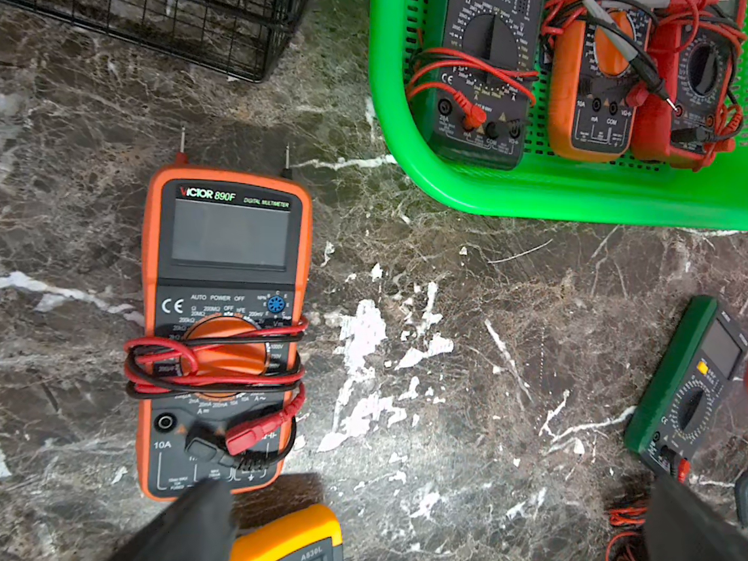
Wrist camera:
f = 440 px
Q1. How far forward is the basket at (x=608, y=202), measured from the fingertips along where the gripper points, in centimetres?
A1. Roughly 19.3 cm

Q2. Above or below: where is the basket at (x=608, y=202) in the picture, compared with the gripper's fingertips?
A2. Above

